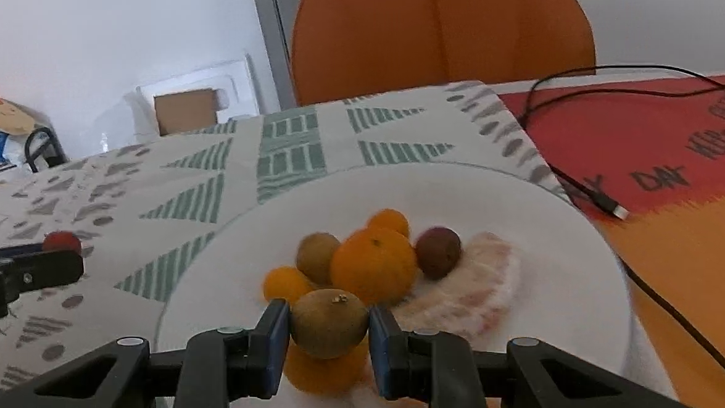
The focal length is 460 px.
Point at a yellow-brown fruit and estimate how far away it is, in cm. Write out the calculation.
Pixel: (327, 317)
Edges: (328, 289), (328, 358)
Apparent span = 358 - 289 = 69 px
Actual span ≈ 2.1 cm
Distance from the camera = focal length · actual span / apparent span = 460 · 2.1 / 69 = 14.0 cm
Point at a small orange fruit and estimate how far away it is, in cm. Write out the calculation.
Pixel: (282, 284)
Edges: (265, 299), (302, 272)
Apparent span = √((302 - 265)² + (299 - 272)²) = 46 px
Actual span ≈ 2.3 cm
Distance from the camera = focal length · actual span / apparent span = 460 · 2.3 / 46 = 23.0 cm
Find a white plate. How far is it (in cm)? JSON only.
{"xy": [571, 300], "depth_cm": 17.6}
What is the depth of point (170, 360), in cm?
8.8
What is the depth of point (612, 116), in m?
0.36
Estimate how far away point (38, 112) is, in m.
1.66
